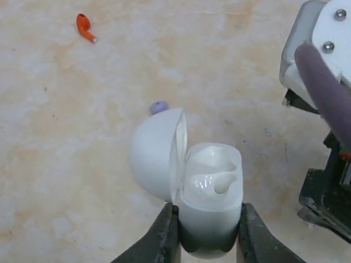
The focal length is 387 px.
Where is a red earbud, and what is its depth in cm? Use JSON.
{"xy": [86, 27], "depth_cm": 39.6}
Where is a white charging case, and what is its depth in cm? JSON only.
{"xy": [210, 185], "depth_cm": 12.3}
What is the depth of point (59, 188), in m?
0.327
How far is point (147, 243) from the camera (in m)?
0.103
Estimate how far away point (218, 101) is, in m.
0.376
